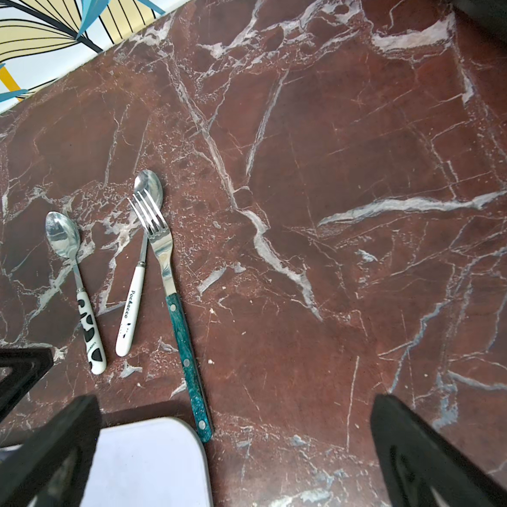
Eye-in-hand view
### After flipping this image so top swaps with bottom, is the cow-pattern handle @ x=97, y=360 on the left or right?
Left

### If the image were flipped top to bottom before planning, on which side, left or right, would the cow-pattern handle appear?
Left

